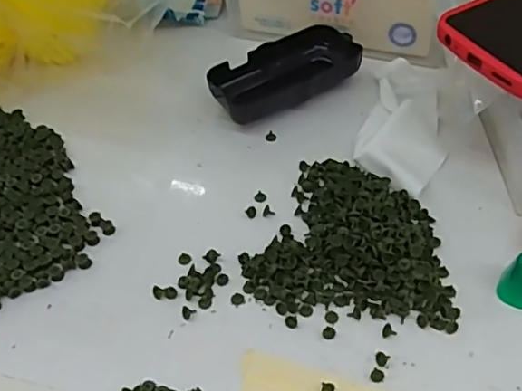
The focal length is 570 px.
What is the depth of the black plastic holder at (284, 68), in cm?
40.9
